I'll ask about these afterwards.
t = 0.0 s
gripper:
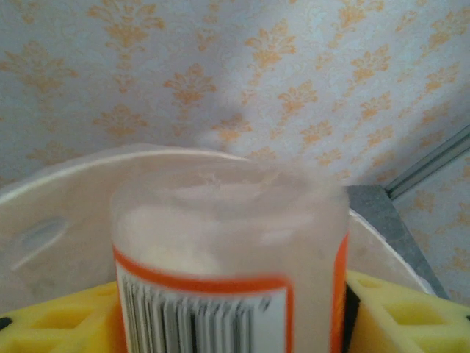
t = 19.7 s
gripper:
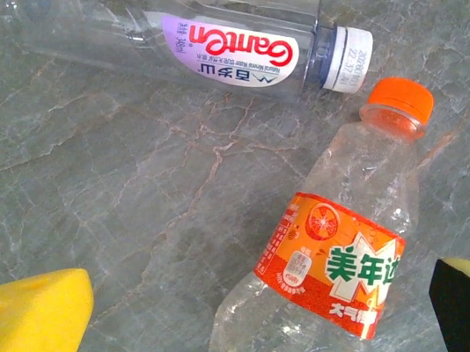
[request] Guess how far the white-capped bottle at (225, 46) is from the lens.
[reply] Roughly 15.6 cm from the viewpoint.
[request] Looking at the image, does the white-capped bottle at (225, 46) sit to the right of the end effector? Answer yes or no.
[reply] No.
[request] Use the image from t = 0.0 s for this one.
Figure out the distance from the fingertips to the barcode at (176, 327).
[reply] 4.4 cm in a straight line.
